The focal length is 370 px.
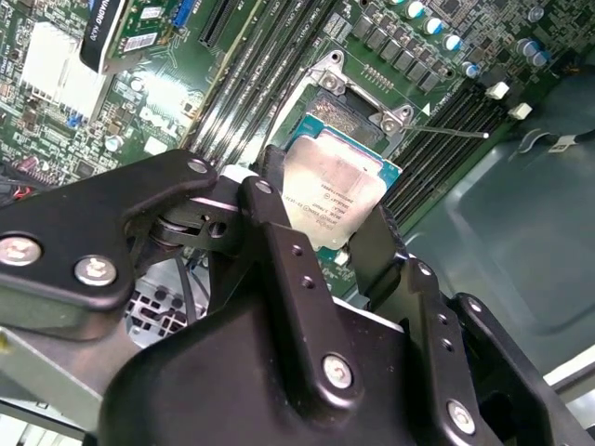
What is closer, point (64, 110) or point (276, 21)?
point (276, 21)

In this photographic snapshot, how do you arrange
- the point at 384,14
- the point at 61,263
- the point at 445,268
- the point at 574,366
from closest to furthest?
the point at 61,263 < the point at 574,366 < the point at 384,14 < the point at 445,268

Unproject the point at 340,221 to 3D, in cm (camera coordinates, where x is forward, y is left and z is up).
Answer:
(15.8, -1.9, -0.1)

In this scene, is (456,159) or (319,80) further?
(456,159)

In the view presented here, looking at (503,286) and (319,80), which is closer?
(503,286)

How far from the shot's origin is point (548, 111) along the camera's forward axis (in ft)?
0.712

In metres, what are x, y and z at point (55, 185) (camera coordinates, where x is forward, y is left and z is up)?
(0.266, 0.176, 0.025)

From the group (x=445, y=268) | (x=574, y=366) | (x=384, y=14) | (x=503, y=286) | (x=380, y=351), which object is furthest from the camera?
(x=445, y=268)

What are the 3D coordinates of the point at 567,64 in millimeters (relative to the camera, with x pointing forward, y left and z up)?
(214, -160, 92)

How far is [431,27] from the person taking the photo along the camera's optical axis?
0.659 feet

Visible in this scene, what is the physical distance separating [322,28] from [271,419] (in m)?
0.209

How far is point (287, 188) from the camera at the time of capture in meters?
0.150

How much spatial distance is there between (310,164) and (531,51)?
0.158 m

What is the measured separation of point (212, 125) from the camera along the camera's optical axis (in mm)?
238

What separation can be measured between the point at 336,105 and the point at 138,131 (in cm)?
13.2

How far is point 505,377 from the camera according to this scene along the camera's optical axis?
9.6 centimetres

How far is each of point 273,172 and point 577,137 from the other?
16.7 cm

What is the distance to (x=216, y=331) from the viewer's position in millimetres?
67

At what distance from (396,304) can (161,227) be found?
7.3 centimetres

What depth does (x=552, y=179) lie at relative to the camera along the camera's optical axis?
7.58 inches

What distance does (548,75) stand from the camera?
21.9cm

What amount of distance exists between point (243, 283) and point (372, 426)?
0.045 m

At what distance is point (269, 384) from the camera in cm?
6.3
